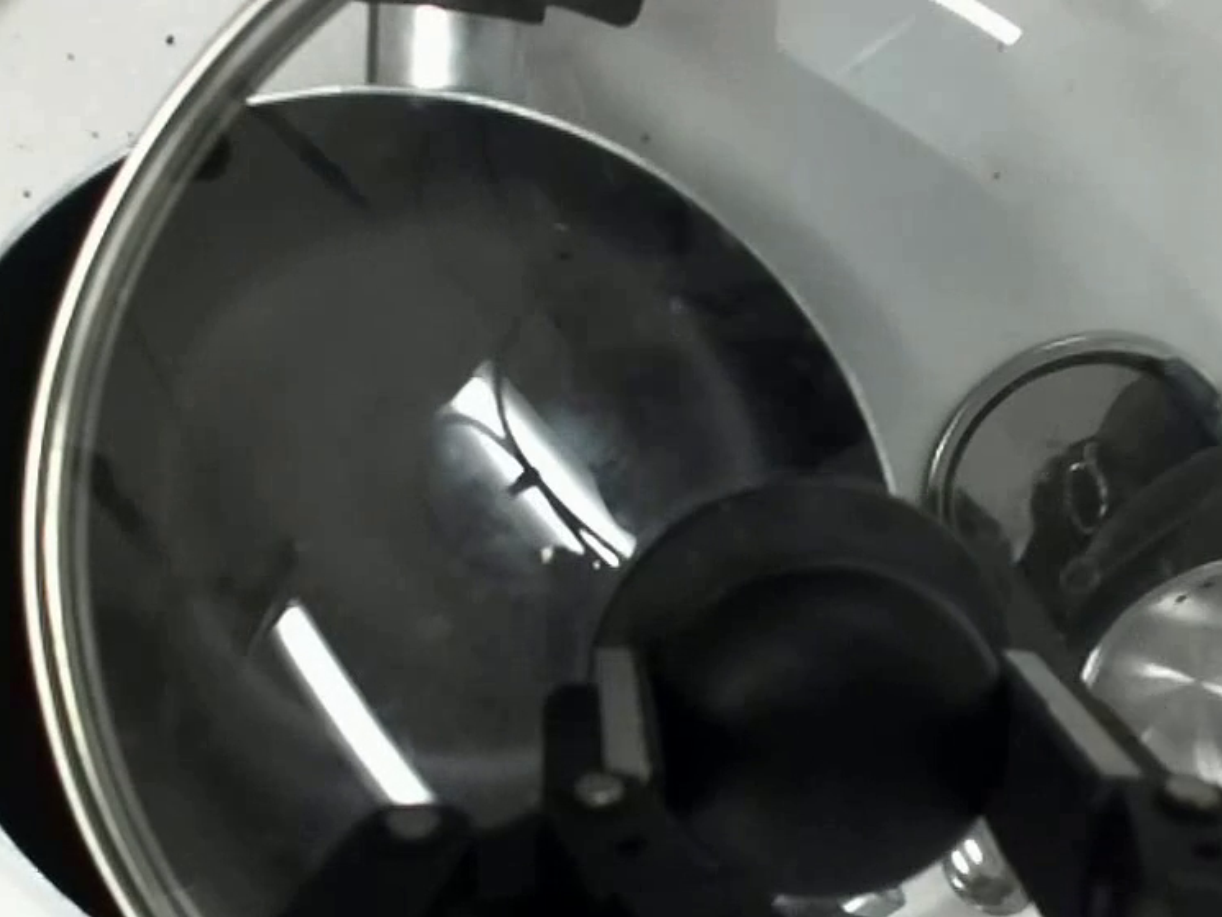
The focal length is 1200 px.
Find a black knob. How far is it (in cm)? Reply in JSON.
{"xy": [834, 722], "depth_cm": 15.2}
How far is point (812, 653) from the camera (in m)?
0.151
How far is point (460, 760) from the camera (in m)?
0.227
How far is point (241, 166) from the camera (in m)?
0.206
